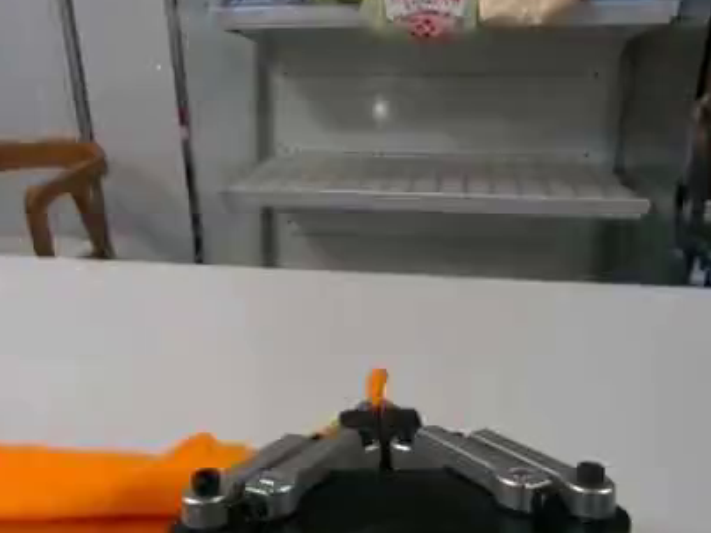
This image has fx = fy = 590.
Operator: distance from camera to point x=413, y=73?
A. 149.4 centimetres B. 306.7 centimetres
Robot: A. 149.4 centimetres
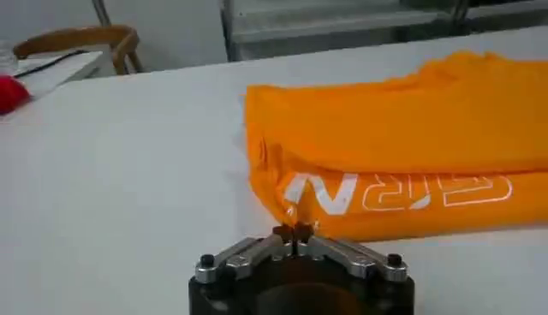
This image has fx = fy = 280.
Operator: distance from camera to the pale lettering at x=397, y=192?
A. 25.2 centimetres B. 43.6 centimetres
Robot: A. 25.2 centimetres
